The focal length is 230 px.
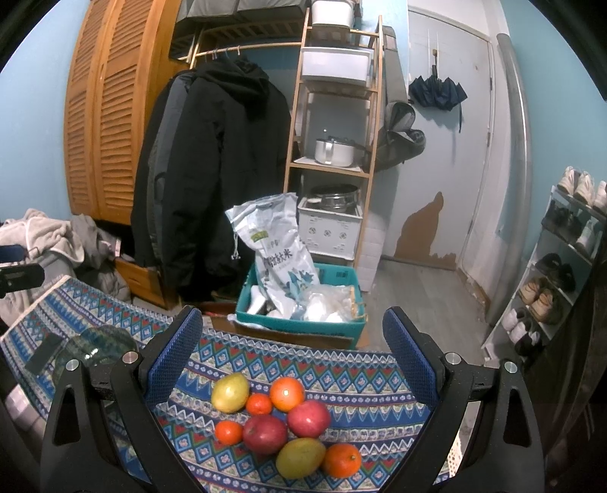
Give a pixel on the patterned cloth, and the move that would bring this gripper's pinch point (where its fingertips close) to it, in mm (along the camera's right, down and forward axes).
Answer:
(364, 376), offset (146, 234, 286)

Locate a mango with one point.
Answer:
(301, 457)

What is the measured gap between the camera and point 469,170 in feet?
4.157

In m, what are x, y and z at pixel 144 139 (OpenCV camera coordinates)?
(-0.521, -0.369, 0.636)

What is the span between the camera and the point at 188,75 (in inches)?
22.95

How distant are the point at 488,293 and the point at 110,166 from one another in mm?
2315

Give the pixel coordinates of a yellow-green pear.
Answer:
(230, 391)

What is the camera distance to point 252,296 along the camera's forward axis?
0.706 metres

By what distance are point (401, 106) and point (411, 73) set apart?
84.3cm

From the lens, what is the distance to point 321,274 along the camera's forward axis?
0.812 meters

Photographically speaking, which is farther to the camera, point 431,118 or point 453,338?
point 431,118

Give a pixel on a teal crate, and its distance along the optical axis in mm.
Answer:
(304, 326), 587 mm

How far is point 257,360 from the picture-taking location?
437mm

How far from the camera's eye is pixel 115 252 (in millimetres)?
942

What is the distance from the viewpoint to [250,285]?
2.418ft

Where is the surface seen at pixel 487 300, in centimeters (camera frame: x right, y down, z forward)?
(134.1, 38.3, 117.0)

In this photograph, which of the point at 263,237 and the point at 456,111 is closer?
the point at 263,237

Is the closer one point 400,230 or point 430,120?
point 430,120

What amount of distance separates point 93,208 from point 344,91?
1.274m

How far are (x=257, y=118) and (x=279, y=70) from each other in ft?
1.184

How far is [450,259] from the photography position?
1575mm
